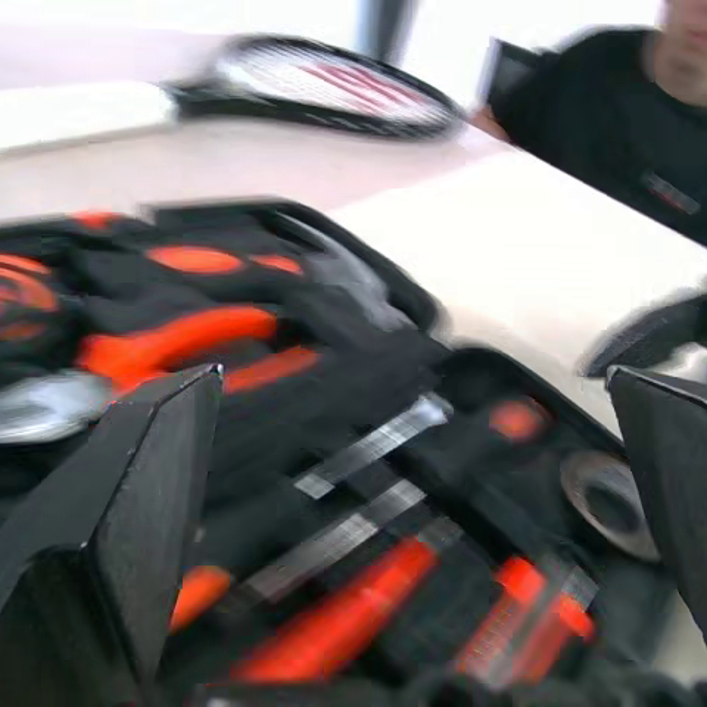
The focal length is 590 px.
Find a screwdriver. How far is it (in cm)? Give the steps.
Pixel: (330, 634)
Endpoints: (338, 592), (371, 638)
Apparent size = sqrt((371 - 338)^2 + (638 - 592)^2) = 57 px
Actual size: about 1.7 cm
Depth = focal length * actual size / apparent size = 590 * 1.7 / 57 = 17.6 cm
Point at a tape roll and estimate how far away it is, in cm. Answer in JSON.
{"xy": [598, 485], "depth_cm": 25.6}
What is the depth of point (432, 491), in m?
0.22
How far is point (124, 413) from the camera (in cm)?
7.6
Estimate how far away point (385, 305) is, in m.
0.31
